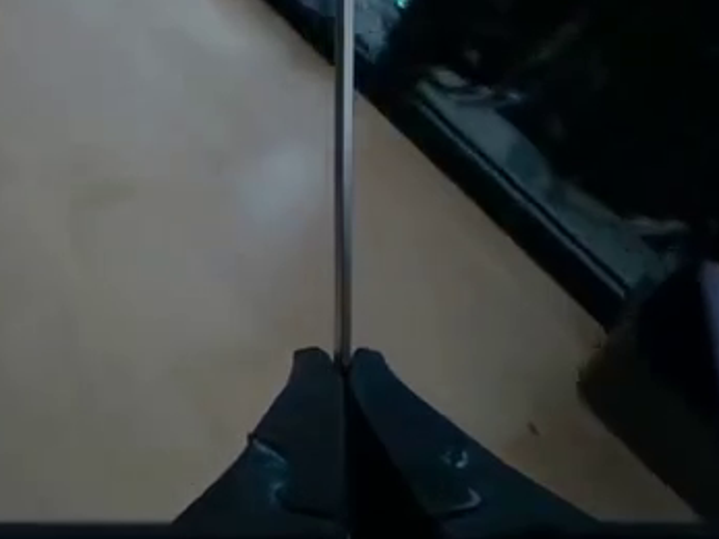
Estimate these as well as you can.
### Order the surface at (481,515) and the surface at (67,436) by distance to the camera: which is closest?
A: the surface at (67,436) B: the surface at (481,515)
B

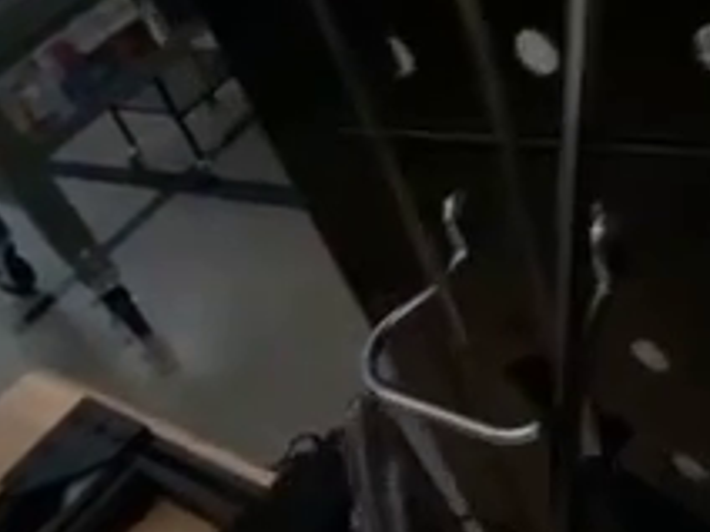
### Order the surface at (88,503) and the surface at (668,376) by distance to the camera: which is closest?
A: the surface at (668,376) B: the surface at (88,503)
A

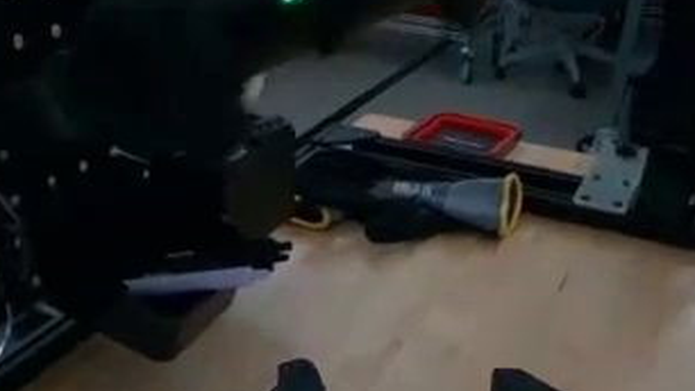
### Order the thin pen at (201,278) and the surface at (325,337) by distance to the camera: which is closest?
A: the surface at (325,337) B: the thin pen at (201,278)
B

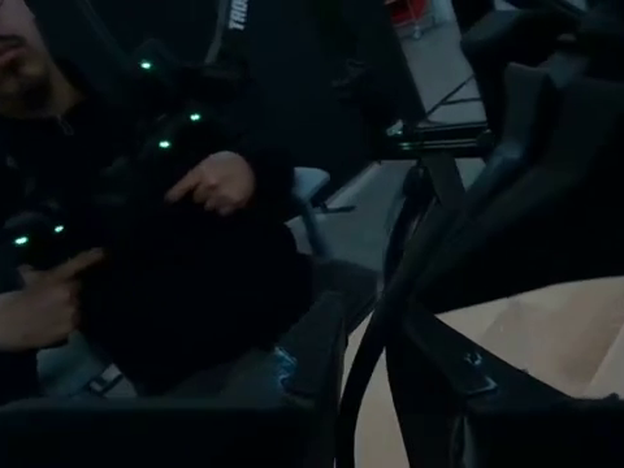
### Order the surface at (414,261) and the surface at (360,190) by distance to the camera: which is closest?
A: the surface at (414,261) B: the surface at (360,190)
A

